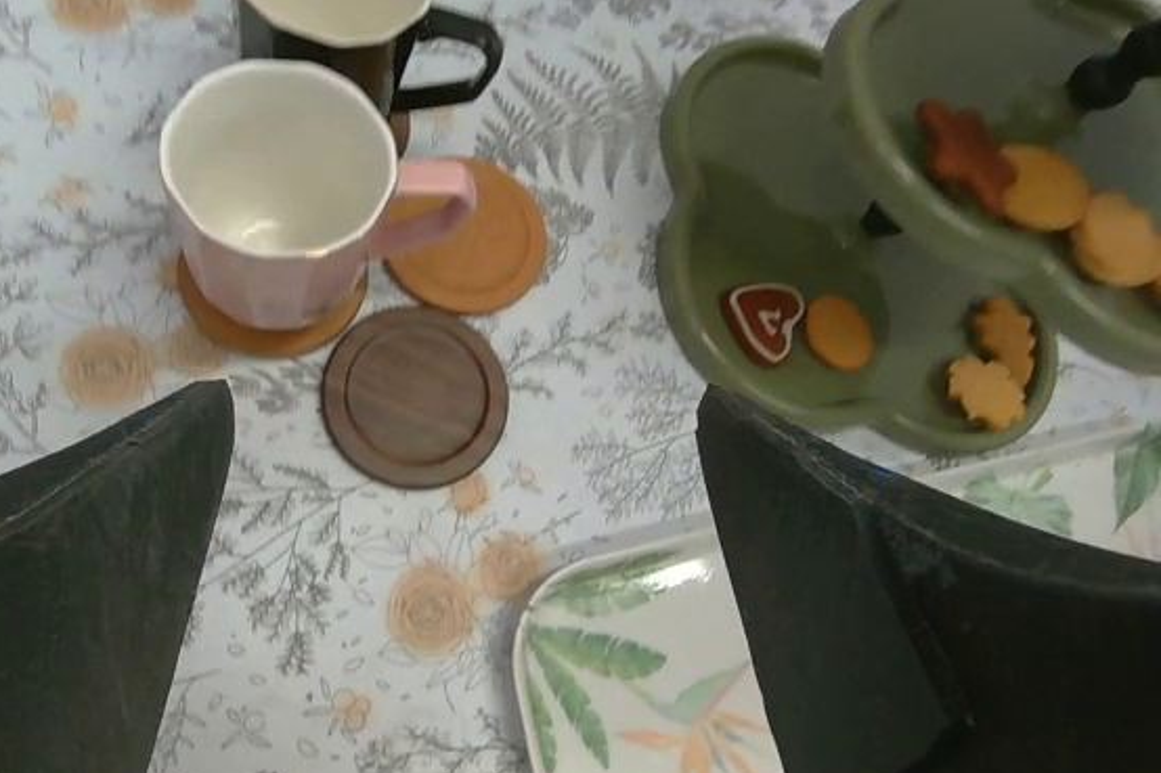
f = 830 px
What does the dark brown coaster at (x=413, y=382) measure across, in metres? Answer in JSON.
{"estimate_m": 0.089}
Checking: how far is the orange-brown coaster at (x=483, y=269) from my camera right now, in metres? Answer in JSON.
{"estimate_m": 0.424}
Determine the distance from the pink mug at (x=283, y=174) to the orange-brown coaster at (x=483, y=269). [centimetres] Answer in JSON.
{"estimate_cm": 11.6}
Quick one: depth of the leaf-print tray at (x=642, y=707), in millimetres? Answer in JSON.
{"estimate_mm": 367}
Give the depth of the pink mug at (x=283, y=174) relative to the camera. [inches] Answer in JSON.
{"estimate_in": 14.1}
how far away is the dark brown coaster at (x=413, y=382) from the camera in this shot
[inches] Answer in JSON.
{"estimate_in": 15.6}
